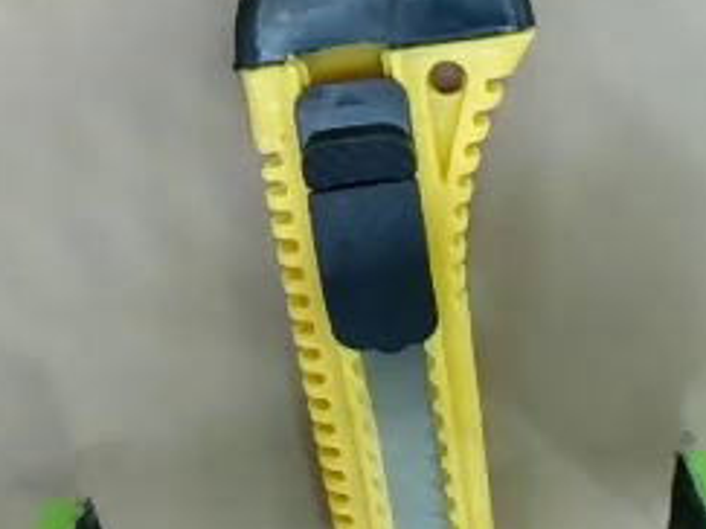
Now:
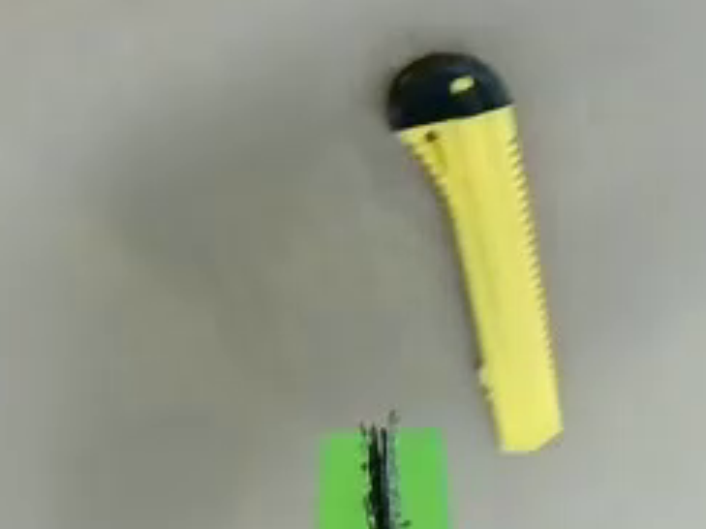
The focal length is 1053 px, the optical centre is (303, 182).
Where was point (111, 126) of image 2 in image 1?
out of view
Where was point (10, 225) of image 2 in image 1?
out of view
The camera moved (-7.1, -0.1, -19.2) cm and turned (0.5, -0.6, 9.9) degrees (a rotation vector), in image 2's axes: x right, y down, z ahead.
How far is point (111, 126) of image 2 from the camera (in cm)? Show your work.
Same point in image 1: out of view, so can't triangulate
Estimated depth ≈ 33.9 cm
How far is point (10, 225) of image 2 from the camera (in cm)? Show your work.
Same point in image 1: out of view, so can't triangulate
Estimated depth ≈ 35.1 cm
